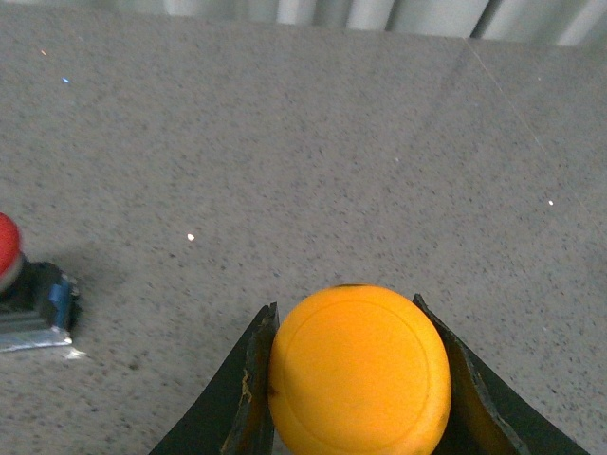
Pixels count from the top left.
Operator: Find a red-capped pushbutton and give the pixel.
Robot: <24, 295>
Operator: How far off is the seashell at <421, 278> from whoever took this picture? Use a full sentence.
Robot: I don't see the seashell anywhere in the frame.
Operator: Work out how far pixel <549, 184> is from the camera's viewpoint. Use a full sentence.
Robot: The distance from the camera to pixel <549, 184> is 34.1 cm.
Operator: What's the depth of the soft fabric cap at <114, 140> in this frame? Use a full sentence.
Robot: The camera can't see the soft fabric cap from here.
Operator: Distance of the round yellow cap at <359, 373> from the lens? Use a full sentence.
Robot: Looking through the camera, the round yellow cap at <359, 373> is about 7.2 cm away.
